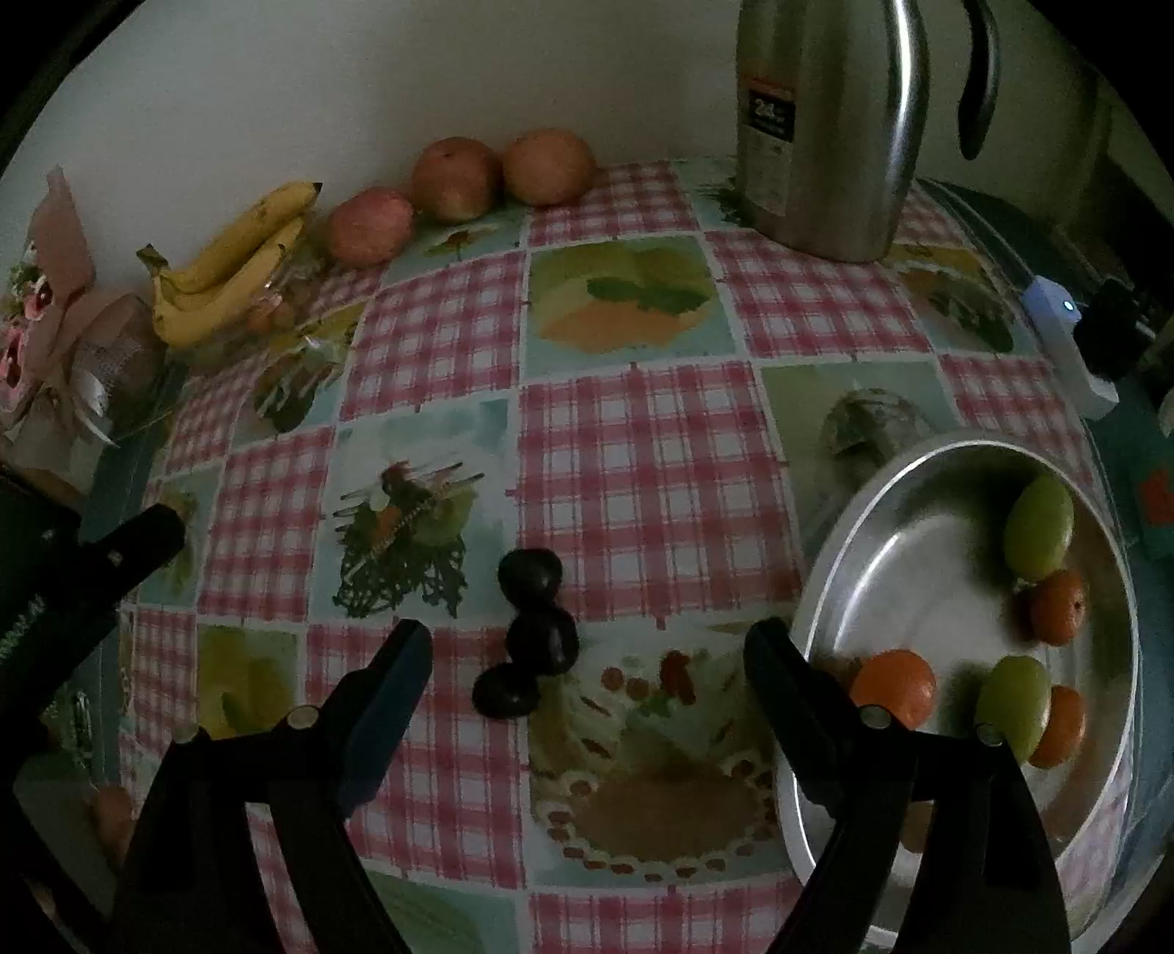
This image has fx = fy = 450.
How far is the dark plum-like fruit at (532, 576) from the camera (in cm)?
18.7
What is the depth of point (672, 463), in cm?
20.3
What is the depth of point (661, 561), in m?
0.188
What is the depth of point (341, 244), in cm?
28.5
